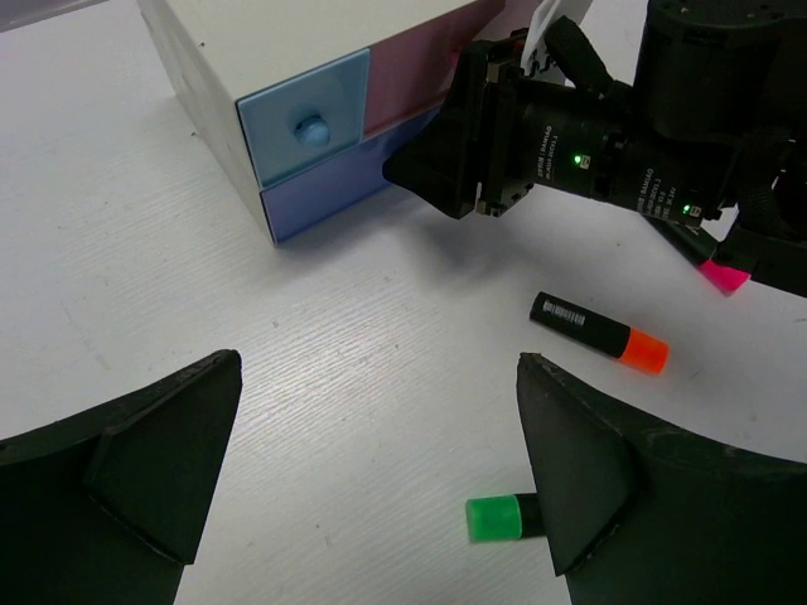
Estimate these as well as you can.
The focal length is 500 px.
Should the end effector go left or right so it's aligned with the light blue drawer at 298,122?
Left for the light blue drawer at 298,122.

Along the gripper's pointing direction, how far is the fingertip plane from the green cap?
That'd be 0.6 in.

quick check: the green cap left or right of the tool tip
Right for the green cap.

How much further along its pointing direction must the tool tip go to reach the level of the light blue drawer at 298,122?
Roughly 6.5 in ahead of the tips.

